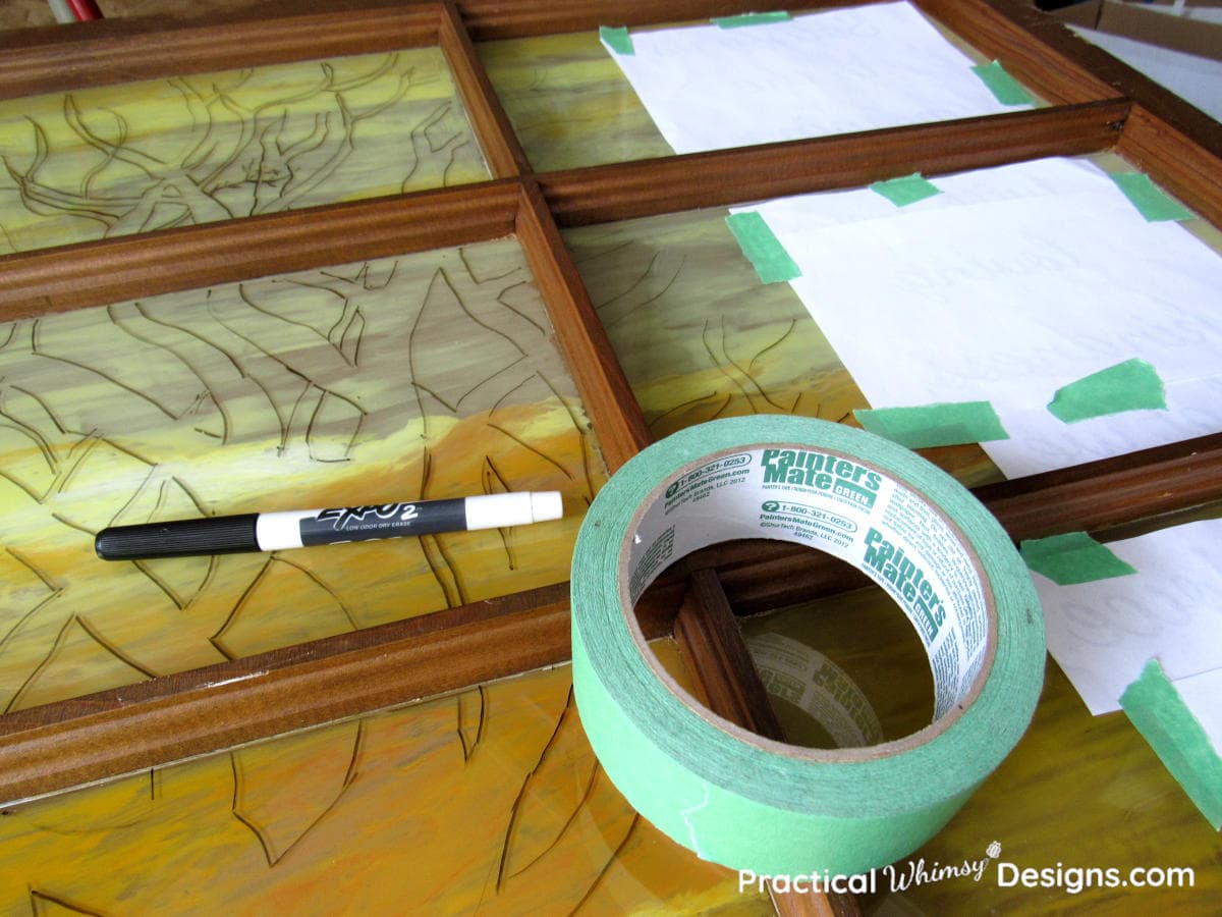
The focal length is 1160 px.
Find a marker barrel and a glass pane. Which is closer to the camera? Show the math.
Marker barrel: at (322, 527), depth ≈ 29.9 cm
Glass pane: at (715, 330), depth ≈ 36.3 cm
Depths: 29.9 < 36.3
Answer: marker barrel
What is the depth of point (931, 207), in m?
0.405
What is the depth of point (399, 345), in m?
0.350
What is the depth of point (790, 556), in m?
0.292
